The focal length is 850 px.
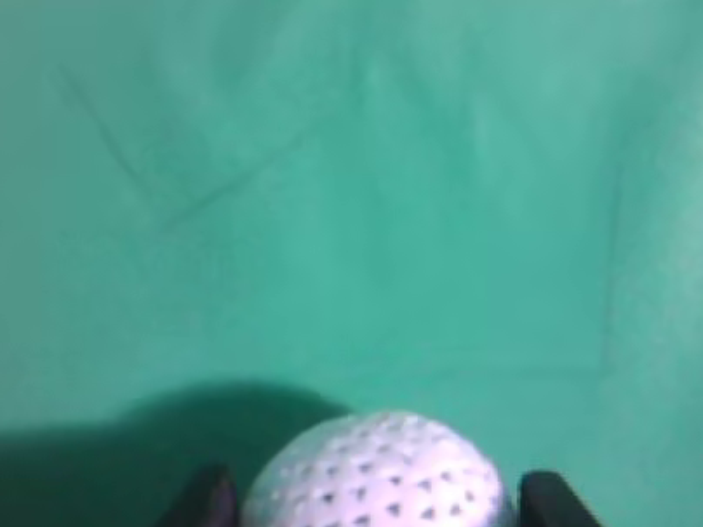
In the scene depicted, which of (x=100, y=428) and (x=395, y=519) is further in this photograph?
(x=100, y=428)

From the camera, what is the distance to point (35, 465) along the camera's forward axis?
5.95 inches

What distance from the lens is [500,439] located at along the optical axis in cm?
15.1

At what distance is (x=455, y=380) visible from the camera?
0.483ft

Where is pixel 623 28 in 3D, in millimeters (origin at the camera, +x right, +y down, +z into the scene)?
(44, -38, 137)

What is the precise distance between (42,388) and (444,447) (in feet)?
0.249

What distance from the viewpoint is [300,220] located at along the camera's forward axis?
0.467ft

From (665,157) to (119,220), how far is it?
0.091m

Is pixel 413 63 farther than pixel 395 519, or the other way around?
pixel 413 63

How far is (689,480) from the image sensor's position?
15.0 cm

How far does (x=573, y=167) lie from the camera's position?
0.463 feet

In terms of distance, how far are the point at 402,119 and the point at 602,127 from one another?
0.033m

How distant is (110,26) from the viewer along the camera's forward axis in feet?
0.457

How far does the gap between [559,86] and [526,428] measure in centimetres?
5.9

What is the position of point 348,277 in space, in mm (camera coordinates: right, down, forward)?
(0, 2, 143)

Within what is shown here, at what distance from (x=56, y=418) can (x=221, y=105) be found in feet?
0.201

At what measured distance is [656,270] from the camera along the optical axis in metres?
0.144

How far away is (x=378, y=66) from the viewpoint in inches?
5.48

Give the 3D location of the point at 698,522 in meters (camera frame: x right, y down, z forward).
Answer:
(0.062, 0.047, 0.151)

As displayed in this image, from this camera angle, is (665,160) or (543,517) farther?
(665,160)
